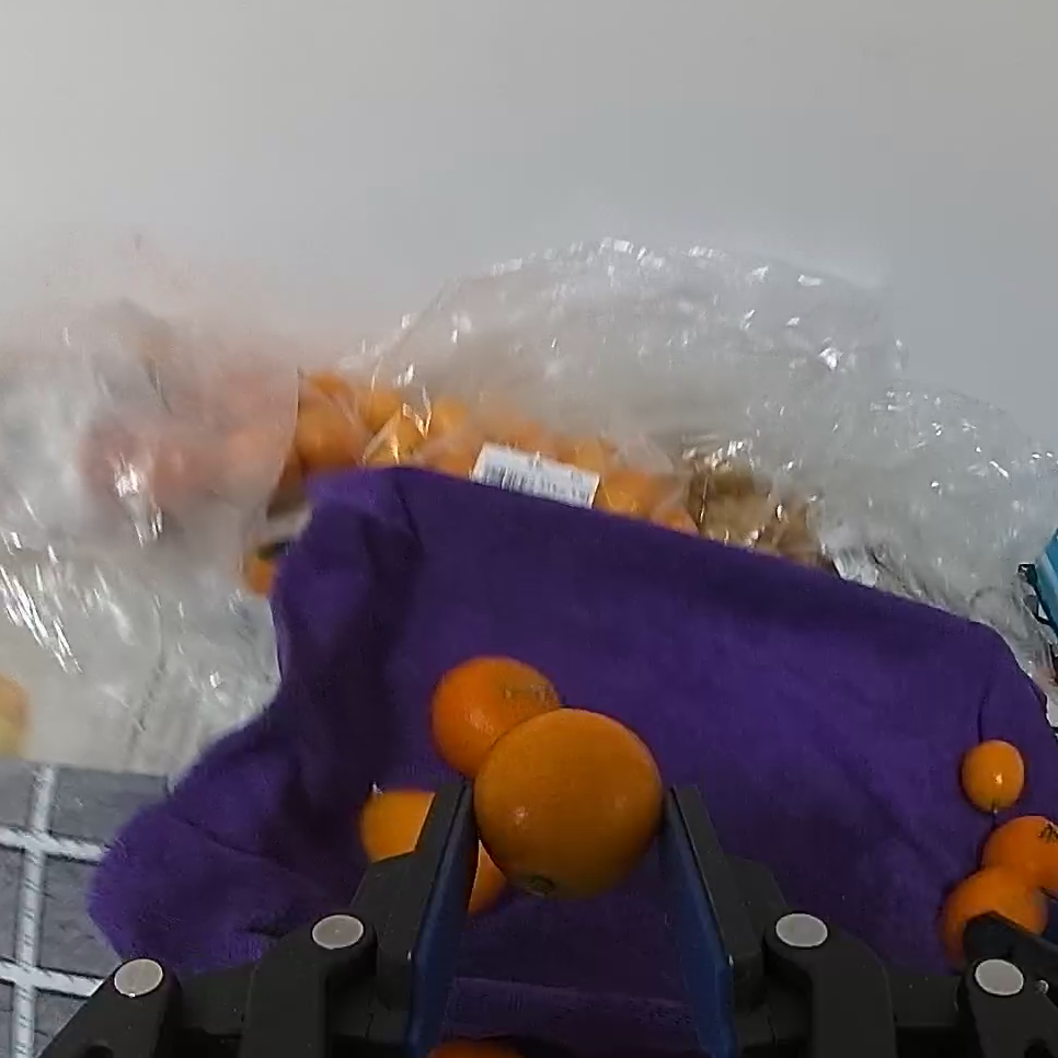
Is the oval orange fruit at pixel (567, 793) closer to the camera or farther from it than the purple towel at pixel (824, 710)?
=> Closer
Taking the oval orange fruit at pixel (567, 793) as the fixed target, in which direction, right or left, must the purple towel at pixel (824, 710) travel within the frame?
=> Left
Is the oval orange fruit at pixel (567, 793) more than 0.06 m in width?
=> No
